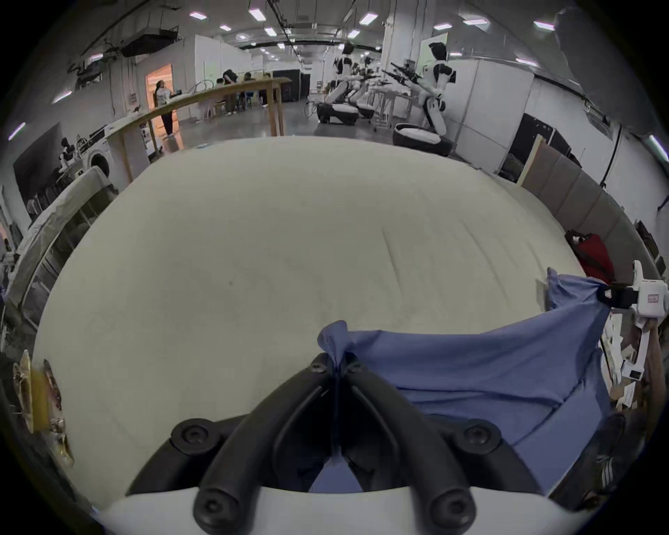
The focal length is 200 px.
Report the depth value at point (432, 375). A rough figure will do. about 6in
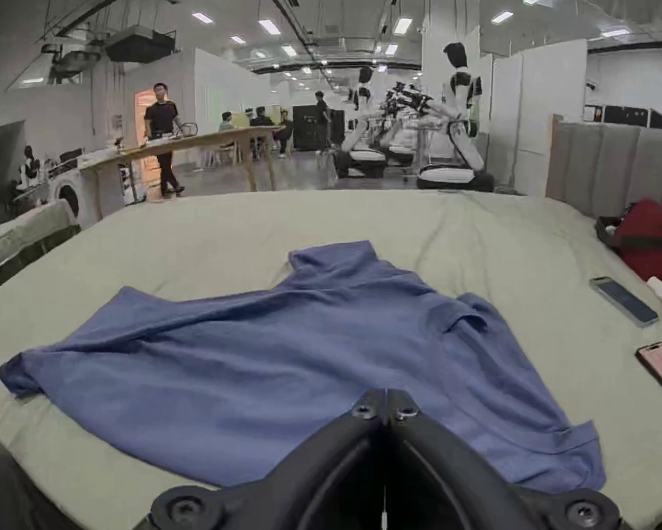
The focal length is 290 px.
Report the depth value at point (348, 36). A rough figure will do. about 259in
